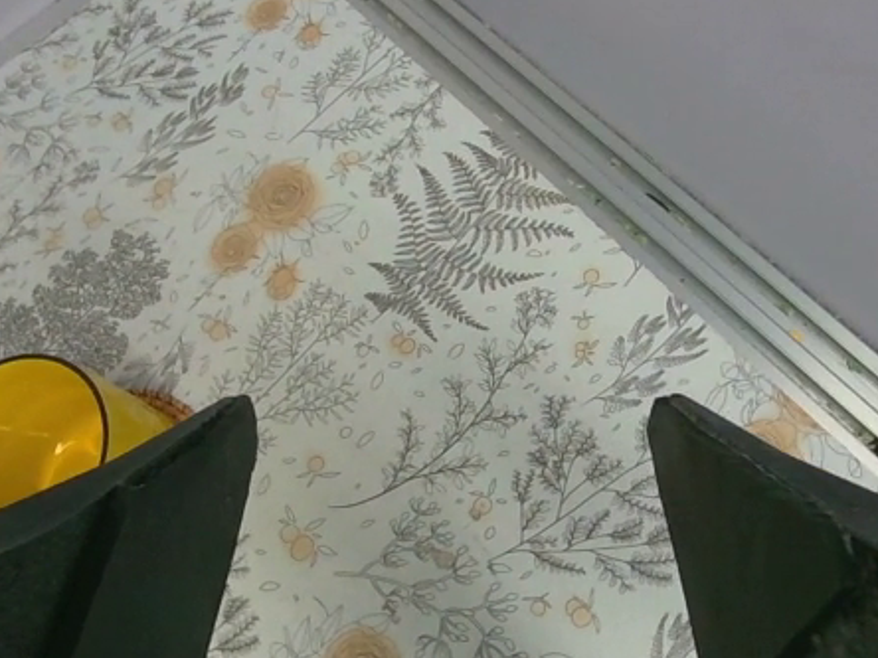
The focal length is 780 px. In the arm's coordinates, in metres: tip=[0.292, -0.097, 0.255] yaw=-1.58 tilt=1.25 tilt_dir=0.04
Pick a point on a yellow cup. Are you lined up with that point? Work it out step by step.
Yellow cup: pixel (28, 423)
Going straight down, the gripper lands at: (528, 538)
Gap right in the picture ≈ -0.242 m
Gap up in the picture ≈ 0.053 m
Picture right, in the arm's axes = (cos(yaw), sin(yaw)) = (cos(-1.58), sin(-1.58)) = (-0.009, -1.000)
Picture up, in the arm's axes = (-sin(yaw), cos(yaw)) = (1.000, -0.009)
Move = gap right × picture right + gap up × picture up = -0.242 × (-0.009, -1.000) + 0.053 × (1.000, -0.009) = (0.055, 0.242) m
Goal = tip + move = (0.292, -0.097) + (0.055, 0.242) = (0.347, 0.145) m
Length of the move = √(0.055² + 0.242²) = 0.248 m
Lined up (within 0.02 m)? 0.248 ≥ 0.02, so no
